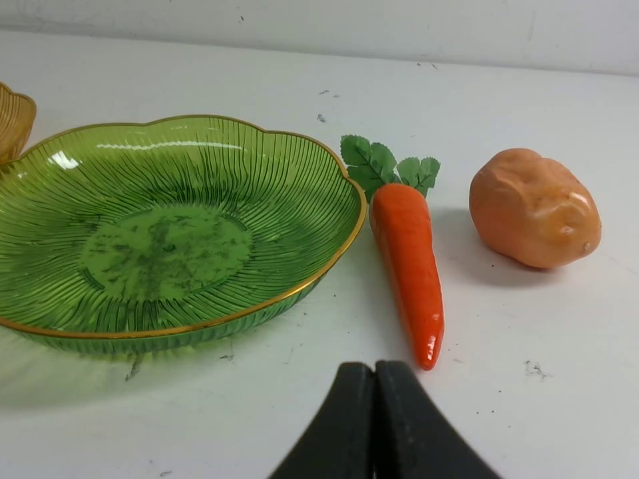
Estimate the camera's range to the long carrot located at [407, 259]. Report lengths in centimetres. 34.6 centimetres
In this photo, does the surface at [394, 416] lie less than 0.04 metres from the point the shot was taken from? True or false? False
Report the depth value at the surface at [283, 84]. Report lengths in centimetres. 65.7 centimetres
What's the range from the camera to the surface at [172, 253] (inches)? 15.6 inches
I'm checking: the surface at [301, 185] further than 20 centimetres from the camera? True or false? True
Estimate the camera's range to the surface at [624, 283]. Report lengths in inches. 14.8 inches
